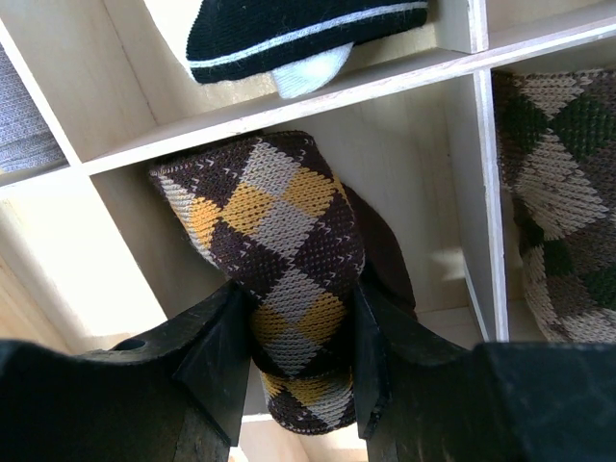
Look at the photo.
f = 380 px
Which one is farther, camera-wise: the wooden tray @ (289, 105) or the point at (114, 196)? Answer in a sentence.
Ranking the wooden tray @ (289, 105) and the point at (114, 196) by depth, the farther comes out as the point at (114, 196).
As seen in the photo, which lies farther from the camera: the point at (360, 249) or the point at (263, 401)? Answer in a sentence.
Between the point at (360, 249) and the point at (263, 401), the one lying at greater depth is the point at (263, 401).
Camera-wise, the point at (431, 129) or the rolled brown argyle sock @ (279, 221), which is closer? Answer in a sentence.
In this photo, of the point at (431, 129) and the rolled brown argyle sock @ (279, 221), the one closer to the camera is the rolled brown argyle sock @ (279, 221).
Can you tell how far the point at (481, 279) is from the camera? A rough figure will do. Answer in a sentence.
The distance between the lens and the point at (481, 279) is 12 cm.
